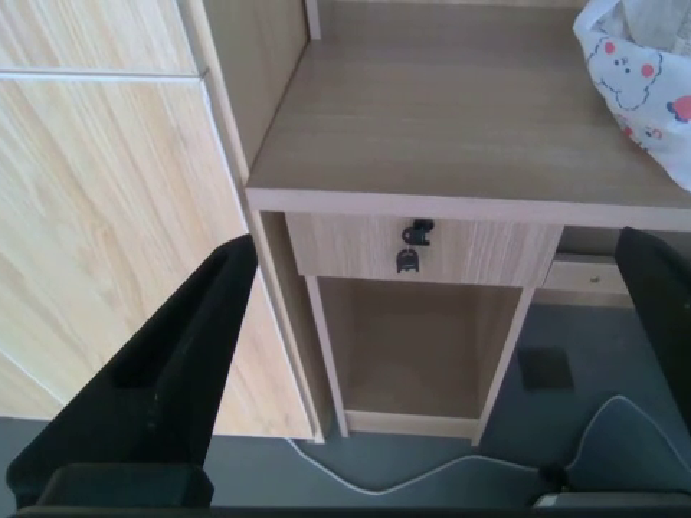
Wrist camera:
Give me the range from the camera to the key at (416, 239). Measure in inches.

around 19.2 inches

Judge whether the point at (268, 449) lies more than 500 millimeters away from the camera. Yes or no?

yes

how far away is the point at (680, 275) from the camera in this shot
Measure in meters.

around 0.097 meters

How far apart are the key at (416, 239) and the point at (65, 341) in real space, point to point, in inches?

around 23.1 inches

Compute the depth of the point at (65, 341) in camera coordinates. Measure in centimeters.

around 75.4 centimeters

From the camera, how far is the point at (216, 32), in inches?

around 15.4 inches

